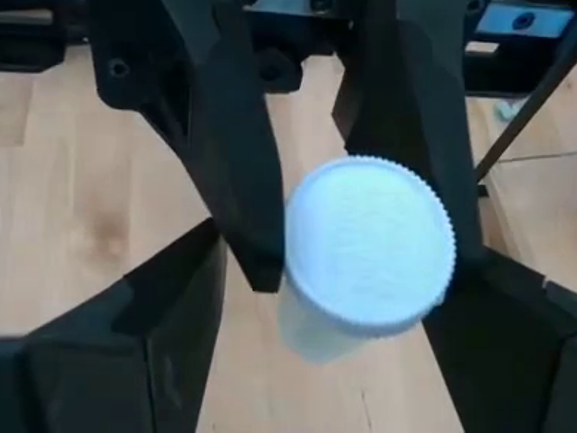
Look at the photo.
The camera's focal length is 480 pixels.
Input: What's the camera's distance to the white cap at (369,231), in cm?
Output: 6.6 centimetres
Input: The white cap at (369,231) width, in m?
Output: 0.024 metres
